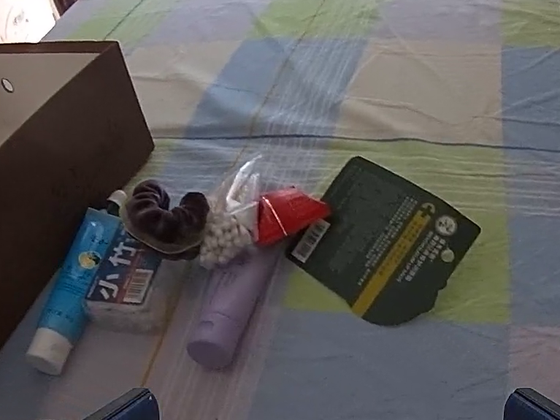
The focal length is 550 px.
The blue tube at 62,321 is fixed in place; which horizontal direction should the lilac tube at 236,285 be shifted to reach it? left
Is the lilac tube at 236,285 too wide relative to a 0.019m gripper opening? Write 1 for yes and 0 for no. 1
